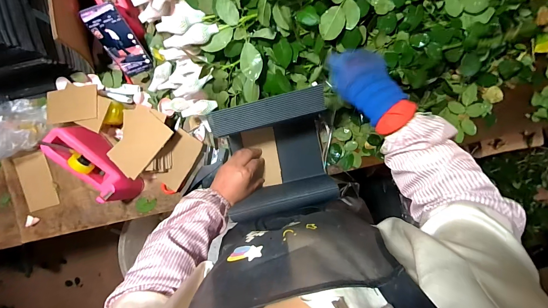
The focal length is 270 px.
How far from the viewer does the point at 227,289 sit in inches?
11.96

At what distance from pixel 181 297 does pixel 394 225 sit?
12.46 inches

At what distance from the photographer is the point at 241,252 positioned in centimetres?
35.2

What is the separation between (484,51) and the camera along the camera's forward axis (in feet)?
1.86

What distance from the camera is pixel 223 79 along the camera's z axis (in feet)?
1.79

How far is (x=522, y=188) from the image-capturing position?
1.06m

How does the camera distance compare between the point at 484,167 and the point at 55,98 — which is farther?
the point at 484,167

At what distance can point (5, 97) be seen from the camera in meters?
0.67

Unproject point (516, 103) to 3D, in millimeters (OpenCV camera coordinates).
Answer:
(593, -123, 673)

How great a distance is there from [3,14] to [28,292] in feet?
6.65

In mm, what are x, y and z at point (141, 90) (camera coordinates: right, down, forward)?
(-324, -155, 671)

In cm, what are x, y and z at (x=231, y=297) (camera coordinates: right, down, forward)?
(-4.5, 15.2, 29.1)

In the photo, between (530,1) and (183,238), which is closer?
(183,238)

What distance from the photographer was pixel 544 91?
2.165 ft

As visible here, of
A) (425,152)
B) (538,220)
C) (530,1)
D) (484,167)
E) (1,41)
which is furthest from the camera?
(538,220)

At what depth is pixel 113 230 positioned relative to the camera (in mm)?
1641

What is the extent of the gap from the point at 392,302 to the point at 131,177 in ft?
1.87

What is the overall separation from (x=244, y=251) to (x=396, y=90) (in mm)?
328

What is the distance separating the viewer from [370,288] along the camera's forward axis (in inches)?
10.39

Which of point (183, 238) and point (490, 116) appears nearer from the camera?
point (183, 238)

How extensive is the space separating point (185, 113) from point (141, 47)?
194 millimetres

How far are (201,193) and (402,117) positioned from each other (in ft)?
1.28

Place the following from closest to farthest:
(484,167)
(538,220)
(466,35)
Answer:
(466,35) → (484,167) → (538,220)
